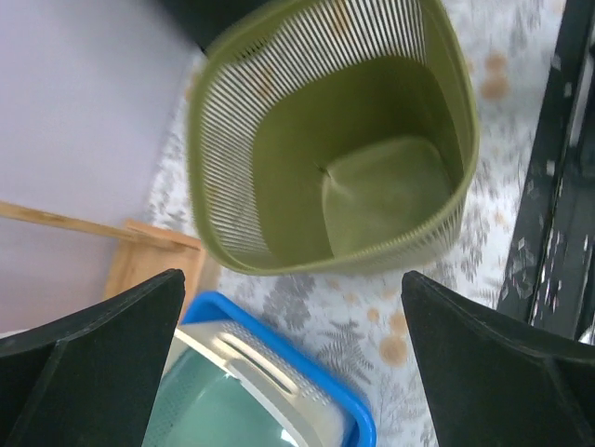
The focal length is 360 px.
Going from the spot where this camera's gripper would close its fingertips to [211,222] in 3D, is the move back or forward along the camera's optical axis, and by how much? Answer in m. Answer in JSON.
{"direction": "forward", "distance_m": 0.197}

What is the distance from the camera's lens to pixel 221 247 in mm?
335

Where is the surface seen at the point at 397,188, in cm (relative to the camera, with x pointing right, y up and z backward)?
(15.1, 6.2, -55.9)

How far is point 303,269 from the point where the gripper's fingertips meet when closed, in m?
0.142

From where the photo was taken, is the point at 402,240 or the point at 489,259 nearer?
the point at 402,240

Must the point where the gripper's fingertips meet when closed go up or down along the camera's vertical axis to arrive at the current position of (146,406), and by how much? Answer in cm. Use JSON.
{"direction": "down", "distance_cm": 3.7}

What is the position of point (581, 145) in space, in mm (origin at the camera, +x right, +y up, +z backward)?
(363, 107, -461)

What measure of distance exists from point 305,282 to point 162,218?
1.199ft

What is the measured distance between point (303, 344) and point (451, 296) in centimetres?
49.9

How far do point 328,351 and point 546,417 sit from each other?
0.517 m

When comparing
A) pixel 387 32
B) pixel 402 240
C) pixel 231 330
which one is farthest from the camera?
pixel 231 330

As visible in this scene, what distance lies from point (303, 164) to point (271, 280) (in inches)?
8.24

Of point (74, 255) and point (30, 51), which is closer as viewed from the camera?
point (30, 51)

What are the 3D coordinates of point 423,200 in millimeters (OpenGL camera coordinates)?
(185, 42, -539)

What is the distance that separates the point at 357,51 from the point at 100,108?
51.8cm

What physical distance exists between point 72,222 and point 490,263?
0.582 metres

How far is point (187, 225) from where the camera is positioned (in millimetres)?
734

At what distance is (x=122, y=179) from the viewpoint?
2.430 feet

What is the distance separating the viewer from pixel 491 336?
8.1 cm

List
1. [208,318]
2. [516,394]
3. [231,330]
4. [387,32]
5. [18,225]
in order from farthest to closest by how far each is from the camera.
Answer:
[18,225] → [208,318] → [231,330] → [387,32] → [516,394]

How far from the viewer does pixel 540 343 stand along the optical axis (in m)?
0.074

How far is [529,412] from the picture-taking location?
68mm

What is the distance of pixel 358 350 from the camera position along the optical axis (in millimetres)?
538

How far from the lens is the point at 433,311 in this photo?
11.4 centimetres

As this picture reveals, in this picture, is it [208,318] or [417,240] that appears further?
[208,318]

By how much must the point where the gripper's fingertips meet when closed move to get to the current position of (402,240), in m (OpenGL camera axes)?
(0.075, 0.010, -0.102)

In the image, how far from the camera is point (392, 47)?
374 millimetres
